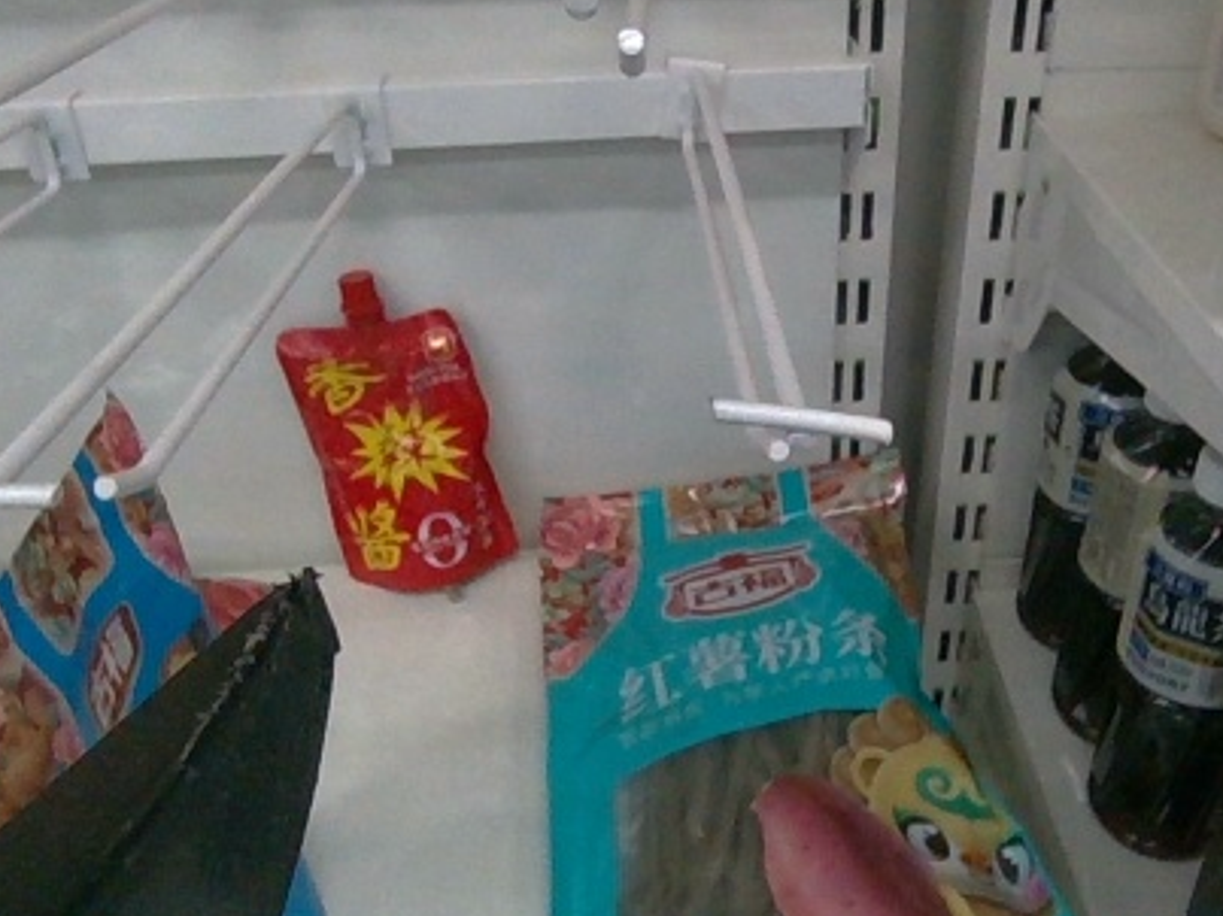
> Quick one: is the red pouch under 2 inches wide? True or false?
False
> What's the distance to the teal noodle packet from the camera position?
Looks like 18.3 inches.
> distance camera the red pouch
It's roughly 24.7 inches from the lens.
